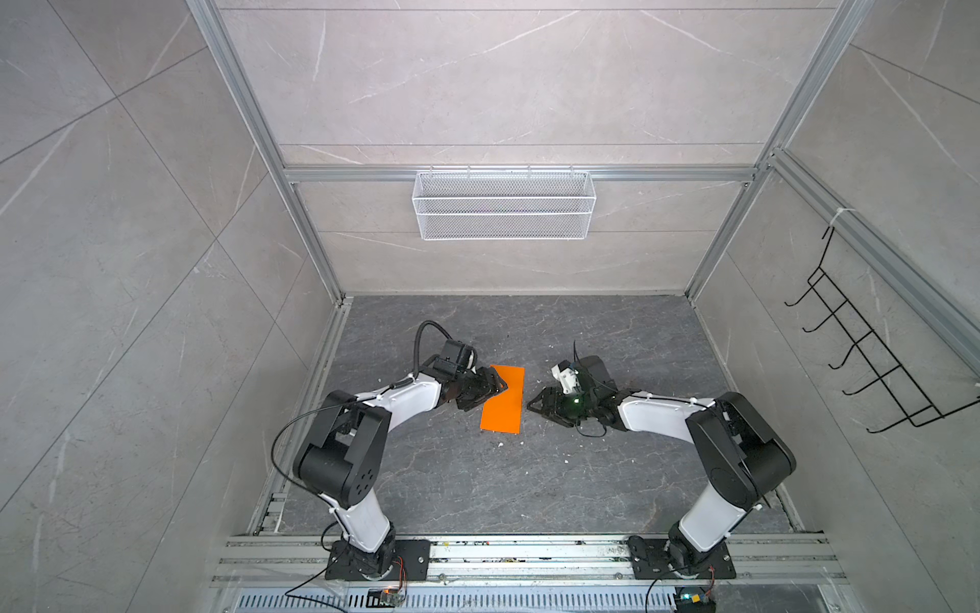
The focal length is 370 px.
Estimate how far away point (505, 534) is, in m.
0.789
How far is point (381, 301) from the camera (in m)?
1.222
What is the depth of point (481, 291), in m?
1.275
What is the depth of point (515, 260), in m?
1.169
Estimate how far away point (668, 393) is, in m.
1.000
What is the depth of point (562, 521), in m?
0.800
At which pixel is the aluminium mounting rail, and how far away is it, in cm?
(263, 558), 76.3 cm
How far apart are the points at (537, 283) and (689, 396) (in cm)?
56.3
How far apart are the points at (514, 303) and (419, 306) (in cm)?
30.8
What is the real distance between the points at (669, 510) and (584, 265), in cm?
71.3
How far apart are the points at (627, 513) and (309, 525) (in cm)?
68.5
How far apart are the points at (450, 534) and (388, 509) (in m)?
0.149
